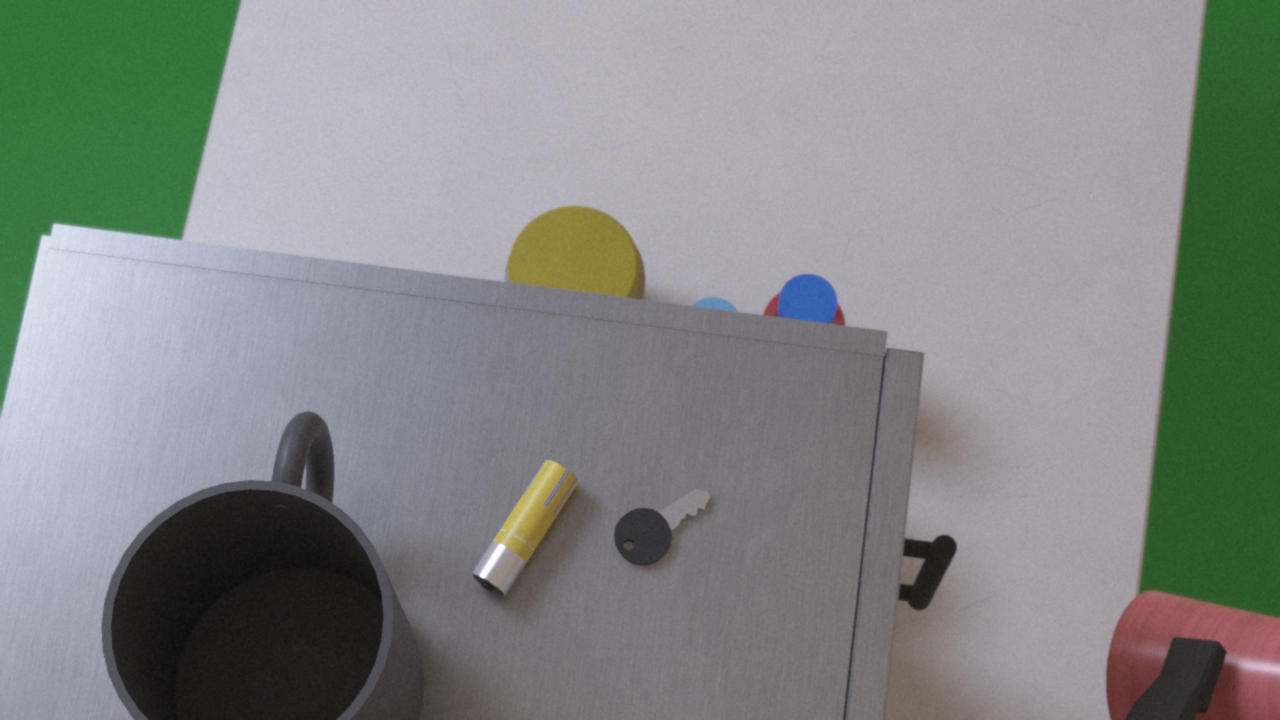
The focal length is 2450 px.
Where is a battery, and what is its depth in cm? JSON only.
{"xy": [525, 527], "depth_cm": 87.6}
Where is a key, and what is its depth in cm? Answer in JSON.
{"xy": [655, 528], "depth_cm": 88.7}
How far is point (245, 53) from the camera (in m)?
1.44
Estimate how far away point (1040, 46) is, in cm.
143.9
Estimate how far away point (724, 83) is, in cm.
143.3
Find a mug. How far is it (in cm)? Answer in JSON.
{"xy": [261, 605], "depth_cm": 87.8}
